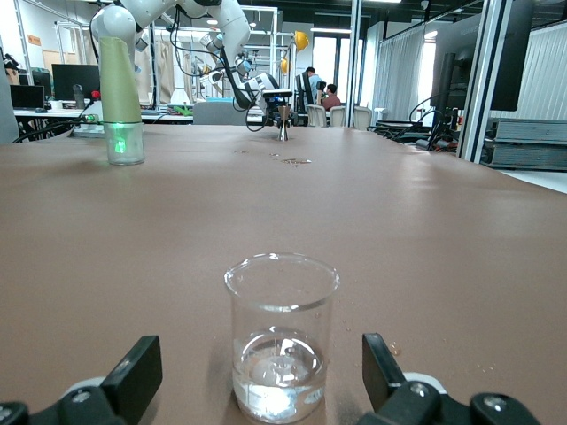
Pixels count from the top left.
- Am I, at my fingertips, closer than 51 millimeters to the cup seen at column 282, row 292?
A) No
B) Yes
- B
